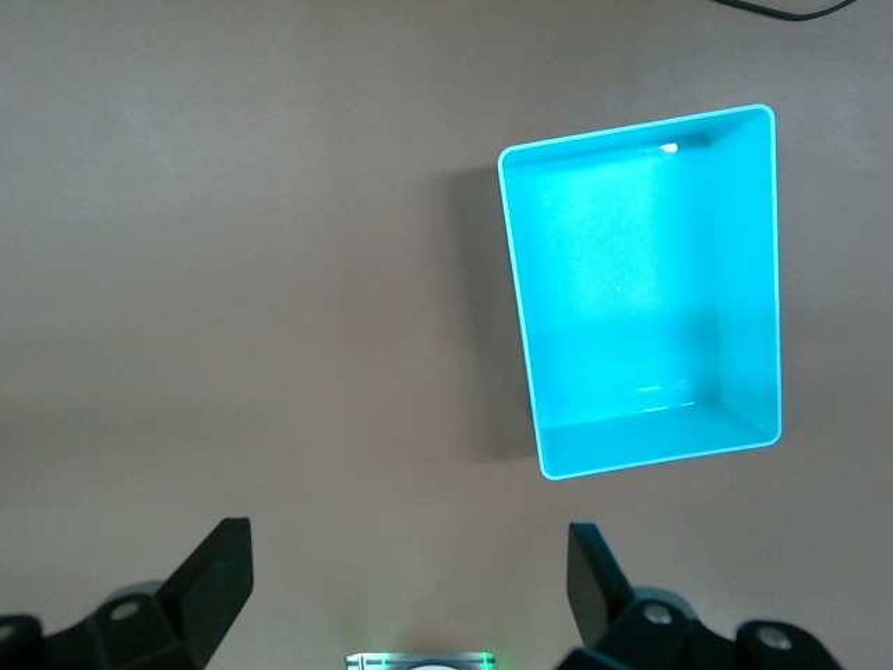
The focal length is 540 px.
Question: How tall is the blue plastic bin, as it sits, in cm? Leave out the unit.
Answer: 10.8

